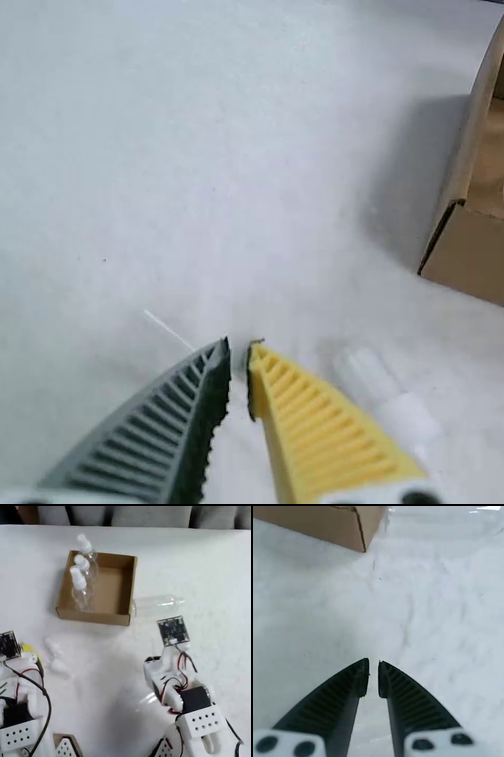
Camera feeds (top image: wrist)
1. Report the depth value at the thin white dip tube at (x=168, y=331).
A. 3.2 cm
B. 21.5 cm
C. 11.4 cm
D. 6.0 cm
B
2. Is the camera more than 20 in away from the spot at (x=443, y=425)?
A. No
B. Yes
A
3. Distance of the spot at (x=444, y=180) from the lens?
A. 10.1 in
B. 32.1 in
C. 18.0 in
A
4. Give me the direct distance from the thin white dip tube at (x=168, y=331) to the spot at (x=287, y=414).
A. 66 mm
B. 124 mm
B
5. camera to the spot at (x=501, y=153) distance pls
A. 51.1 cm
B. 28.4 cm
B
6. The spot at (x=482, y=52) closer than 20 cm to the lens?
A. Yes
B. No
B
